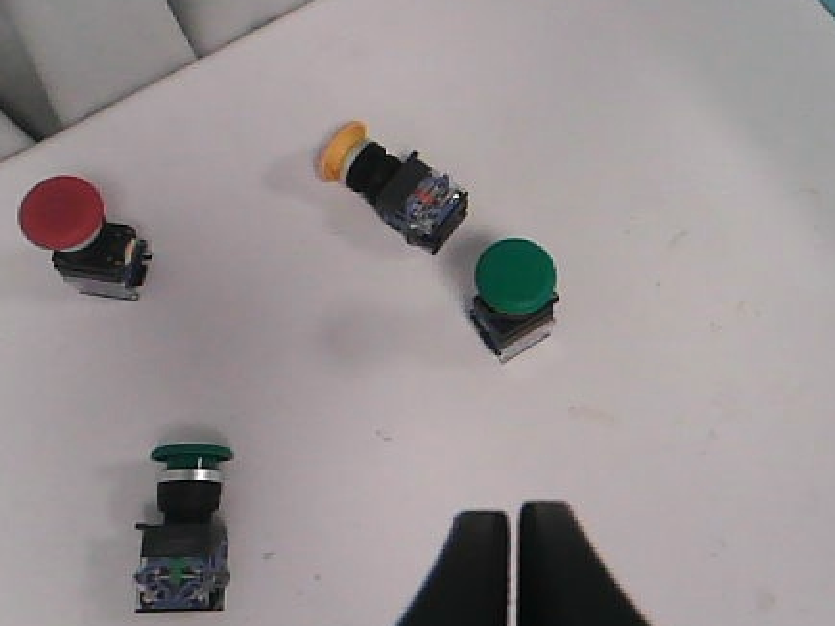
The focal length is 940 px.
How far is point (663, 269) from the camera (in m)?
0.53
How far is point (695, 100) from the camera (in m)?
0.57
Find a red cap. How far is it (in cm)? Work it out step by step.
Pixel: (62, 217)
Opposite edges: (20, 213), (102, 213)
Size in pixels = 102 - 20 = 82 px
Physical size ≈ 3.7 cm
Depth = focal length · physical size / size in pixels = 940 · 3.7 / 82 = 42.4 cm
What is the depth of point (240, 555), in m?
0.47
